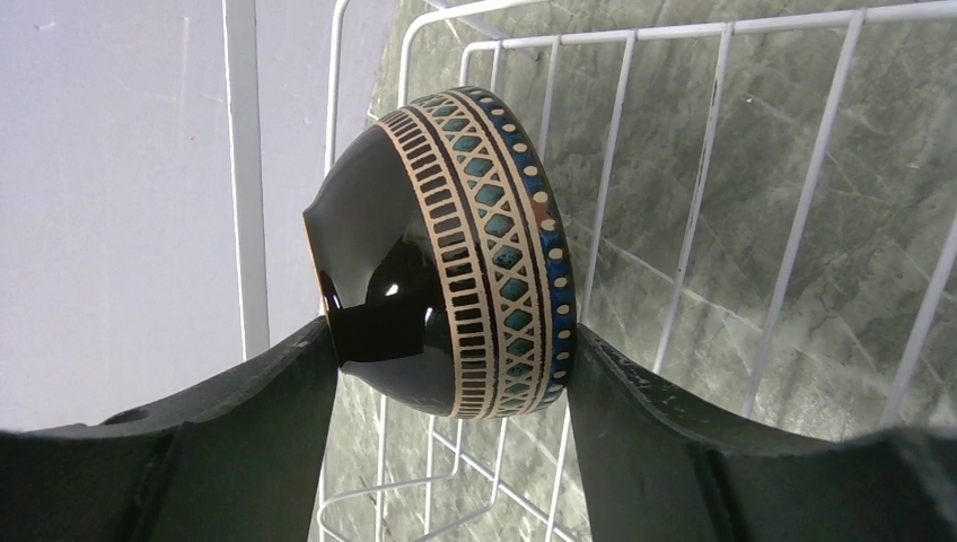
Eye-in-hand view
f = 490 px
How far off is the brown bowl at (451, 260) from whoever took this picture, in cm? Leave out the unit.
11.8
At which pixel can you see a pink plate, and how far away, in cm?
not in view
